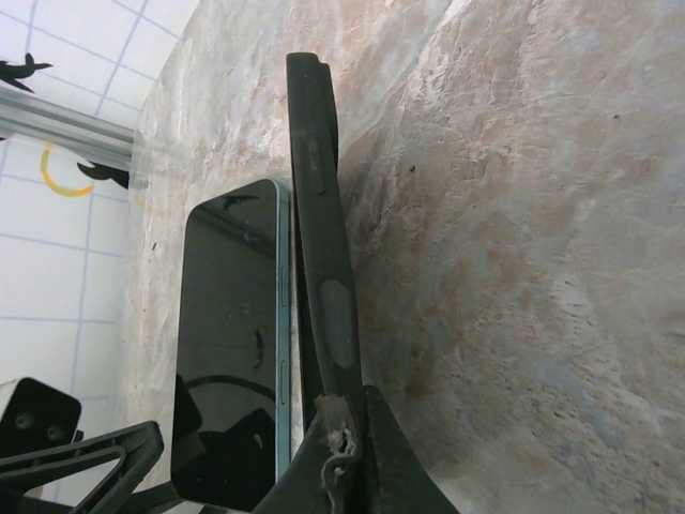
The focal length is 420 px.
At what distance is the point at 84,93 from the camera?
492mm

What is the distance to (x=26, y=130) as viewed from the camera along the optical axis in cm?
48.9

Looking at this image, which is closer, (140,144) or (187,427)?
(187,427)

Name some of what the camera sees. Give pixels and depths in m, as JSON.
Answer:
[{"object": "case", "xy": [321, 268], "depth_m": 0.086}]

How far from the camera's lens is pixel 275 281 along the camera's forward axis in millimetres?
181

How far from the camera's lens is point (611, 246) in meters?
0.094

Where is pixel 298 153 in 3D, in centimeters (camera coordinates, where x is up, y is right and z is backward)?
(2.5, -1.2, -10.1)

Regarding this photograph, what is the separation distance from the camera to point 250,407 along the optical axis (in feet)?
0.589

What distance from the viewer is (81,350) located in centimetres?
46.0

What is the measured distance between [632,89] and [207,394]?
0.203 m

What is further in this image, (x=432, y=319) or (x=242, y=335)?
(x=242, y=335)

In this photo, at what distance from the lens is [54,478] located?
16.1 cm

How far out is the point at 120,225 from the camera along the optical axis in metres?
0.536

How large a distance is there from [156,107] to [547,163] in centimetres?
44.6

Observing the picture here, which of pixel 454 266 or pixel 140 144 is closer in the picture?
pixel 454 266

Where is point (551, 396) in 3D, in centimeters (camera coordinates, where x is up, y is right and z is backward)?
(-3.3, 4.9, -9.8)

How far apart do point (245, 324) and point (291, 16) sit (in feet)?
0.574
